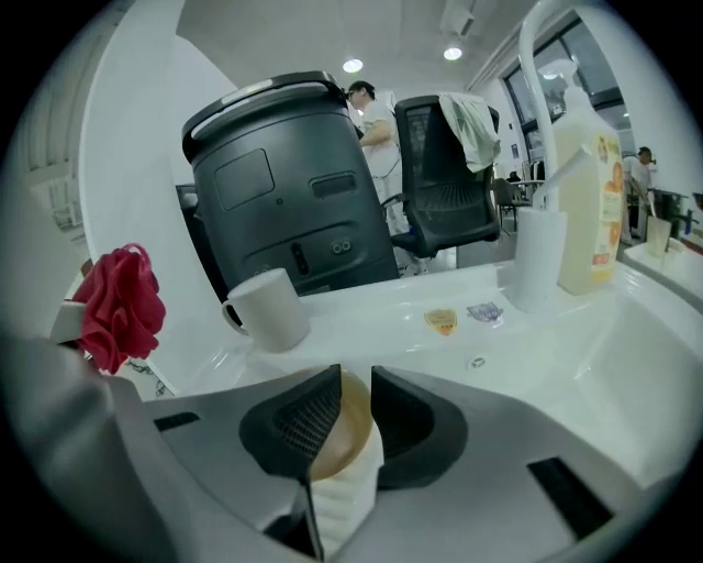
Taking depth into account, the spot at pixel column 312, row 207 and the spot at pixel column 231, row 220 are 22.8 centimetres apart.
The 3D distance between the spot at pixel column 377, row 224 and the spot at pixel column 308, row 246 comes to 21.5 centimetres.
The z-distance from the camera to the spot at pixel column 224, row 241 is 39.2 centimetres.
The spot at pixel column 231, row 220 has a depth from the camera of 37.3 centimetres.
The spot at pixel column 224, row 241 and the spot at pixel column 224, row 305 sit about 30.6 centimetres from each other.
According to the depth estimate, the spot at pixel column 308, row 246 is 43.5 centimetres from the camera.
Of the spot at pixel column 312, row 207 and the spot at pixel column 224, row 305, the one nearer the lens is the spot at pixel column 224, row 305.
